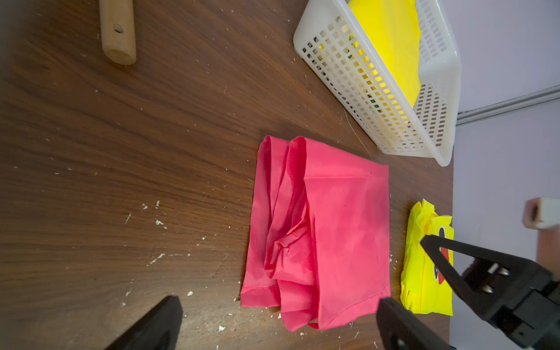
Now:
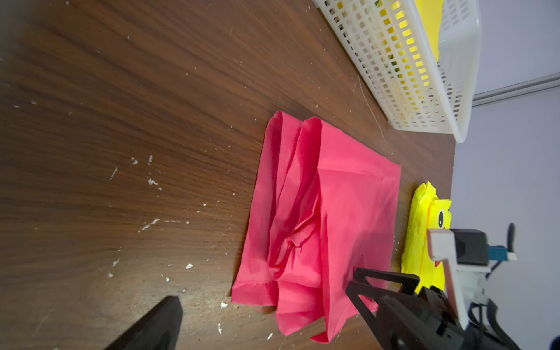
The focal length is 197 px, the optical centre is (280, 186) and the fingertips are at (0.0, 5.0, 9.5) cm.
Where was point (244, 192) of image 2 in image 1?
[239, 224]
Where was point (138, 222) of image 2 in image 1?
[147, 257]
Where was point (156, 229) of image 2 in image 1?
[162, 262]
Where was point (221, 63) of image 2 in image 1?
[217, 117]
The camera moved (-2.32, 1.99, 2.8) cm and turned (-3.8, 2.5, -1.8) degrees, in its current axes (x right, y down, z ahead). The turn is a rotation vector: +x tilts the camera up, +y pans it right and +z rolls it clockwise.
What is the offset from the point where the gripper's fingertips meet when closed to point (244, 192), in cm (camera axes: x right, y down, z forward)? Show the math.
Match in image 1: (239, 224)
Lens distortion: small, but non-square pixels can throw off triangulation
Estimated depth ~ 20.9 cm
Right of the camera = (x - centre x) * depth / focal length = (244 - 280) * 20.9 / 197 = -3.8 cm
Down from the camera = (y - centre y) * depth / focal length = (192 - 186) * 20.9 / 197 = 0.6 cm
From the fingertips = (right, down, depth) - fingertips = (-3.8, 0.6, 20.9) - (0.0, 5.0, 9.5) = (-3.8, -4.4, 11.4) cm
Between the fingers? no
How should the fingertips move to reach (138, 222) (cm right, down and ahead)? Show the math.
Match in image 1: (147, 257)
Lens distortion: small, but non-square pixels can throw off triangulation
Estimated depth ~ 15.4 cm
Right of the camera ~ -11.1 cm
Down from the camera ~ 2.6 cm
From the fingertips = (right, down, depth) - fingertips = (-11.1, 2.6, 15.4) - (0.0, 5.0, 9.5) = (-11.1, -2.4, 5.9) cm
Between the fingers? no
